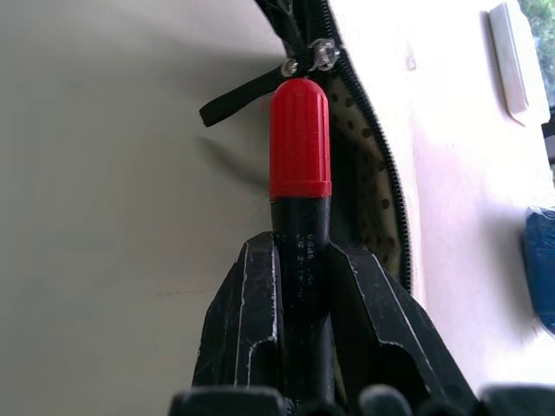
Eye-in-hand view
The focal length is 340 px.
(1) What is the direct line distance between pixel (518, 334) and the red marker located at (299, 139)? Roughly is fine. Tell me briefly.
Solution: 388 mm or so.
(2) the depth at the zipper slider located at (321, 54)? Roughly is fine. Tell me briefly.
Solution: 135 mm, roughly.
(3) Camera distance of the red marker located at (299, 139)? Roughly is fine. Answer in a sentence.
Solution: It's about 92 mm away.
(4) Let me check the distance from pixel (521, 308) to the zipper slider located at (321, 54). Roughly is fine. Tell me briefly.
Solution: Just about 387 mm.
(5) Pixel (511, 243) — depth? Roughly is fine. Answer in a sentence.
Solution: Pixel (511, 243) sits about 390 mm away.
